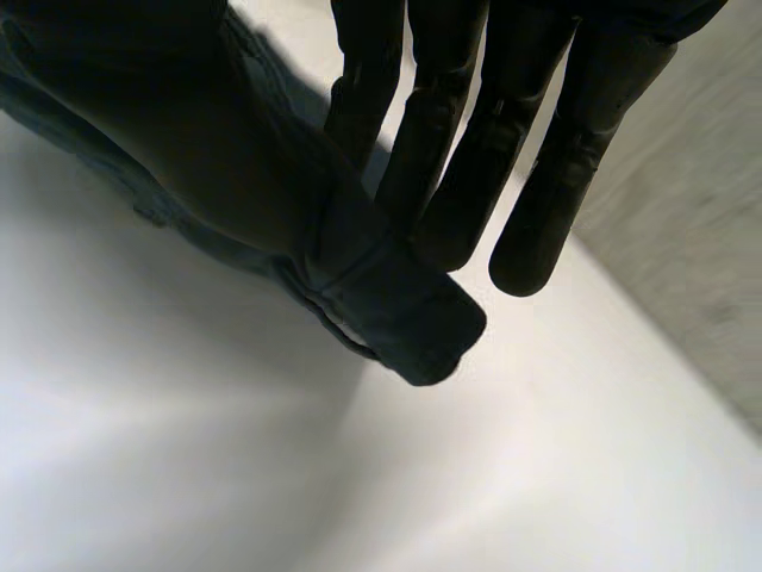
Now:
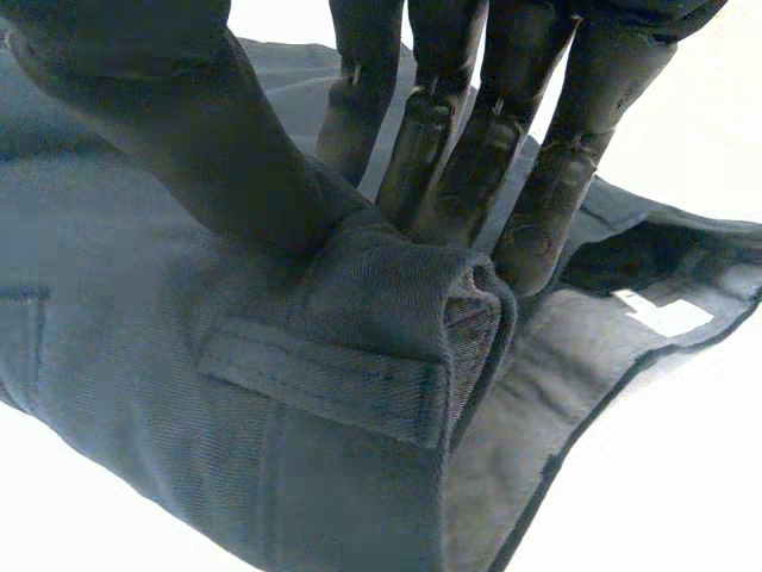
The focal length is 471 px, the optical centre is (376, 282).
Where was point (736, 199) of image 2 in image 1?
[587, 326]
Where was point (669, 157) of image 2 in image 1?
[557, 274]
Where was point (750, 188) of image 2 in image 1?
[605, 321]
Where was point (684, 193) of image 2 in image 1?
[547, 308]
